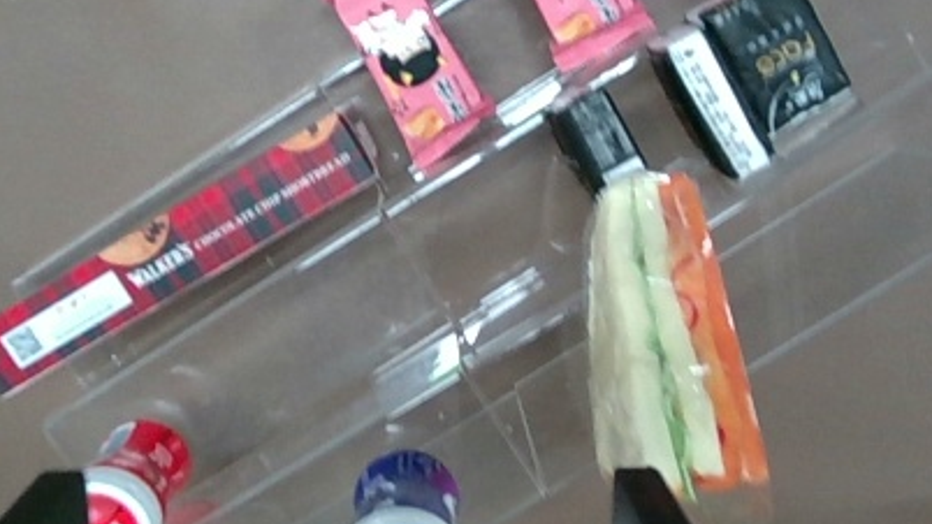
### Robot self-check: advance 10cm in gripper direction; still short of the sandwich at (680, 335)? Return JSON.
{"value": true}

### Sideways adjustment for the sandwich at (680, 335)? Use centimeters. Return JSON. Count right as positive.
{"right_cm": 11.6}

